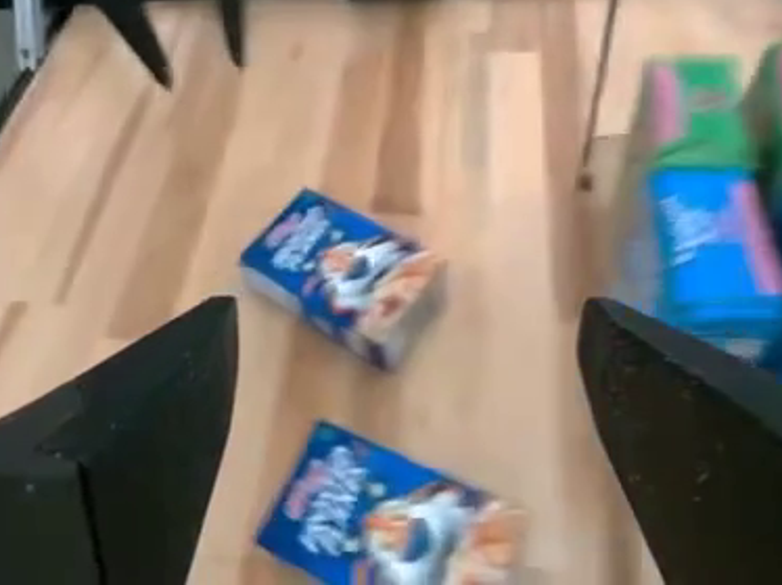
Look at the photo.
(1) Project the fingertip-to-box @ (348,272) vector onto the approach axis: how long is it?
a. 15.9 centimetres
b. 55.0 centimetres
c. 102.3 centimetres
d. 29.6 centimetres
Solution: d.
(2) am i left of the box @ (348,272)
a. Yes
b. No
Solution: b.
